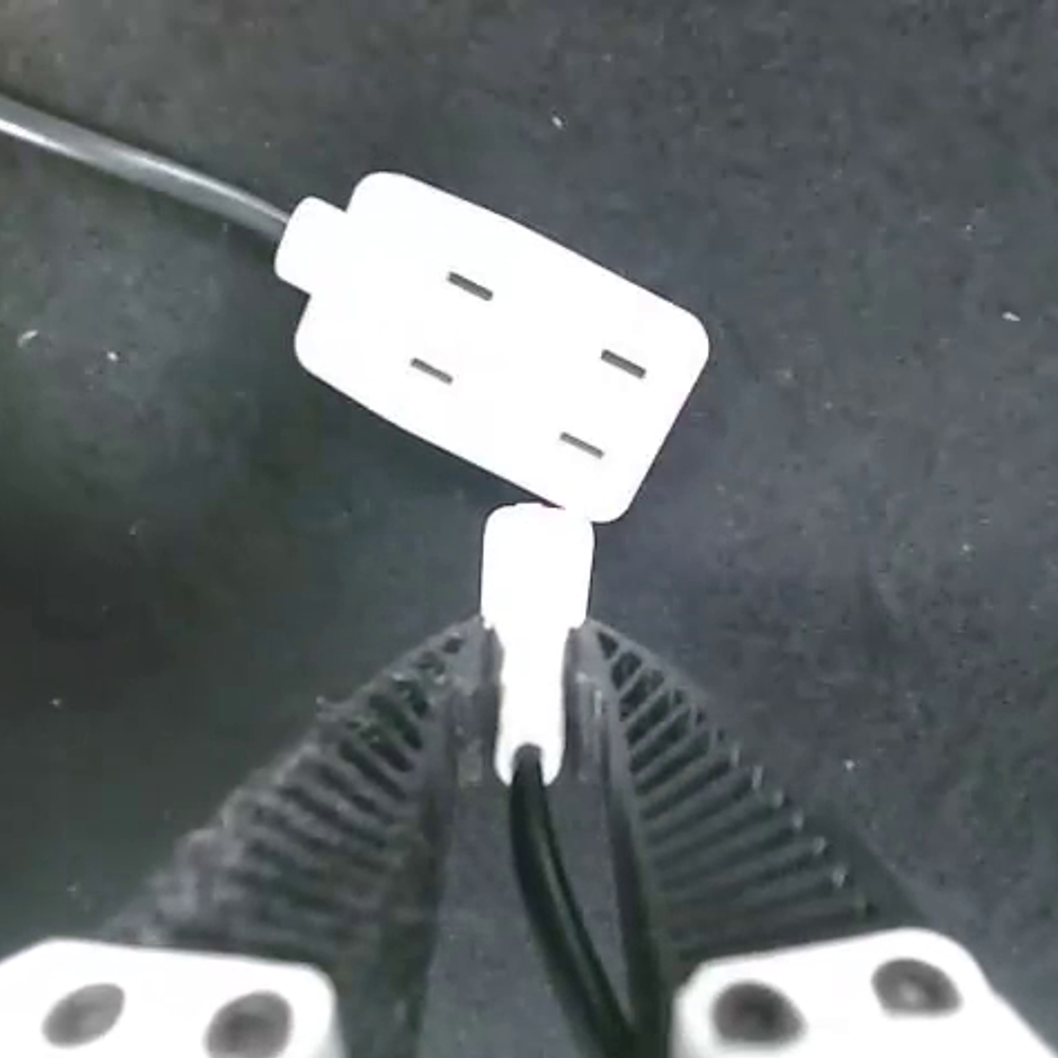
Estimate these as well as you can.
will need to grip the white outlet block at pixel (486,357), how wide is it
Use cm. 3.0 cm.
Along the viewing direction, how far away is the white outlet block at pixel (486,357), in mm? 131 mm.
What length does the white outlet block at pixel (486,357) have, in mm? 58 mm.
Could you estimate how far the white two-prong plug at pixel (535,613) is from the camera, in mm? 133 mm.
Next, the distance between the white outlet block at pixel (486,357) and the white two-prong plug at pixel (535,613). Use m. 0.034 m.
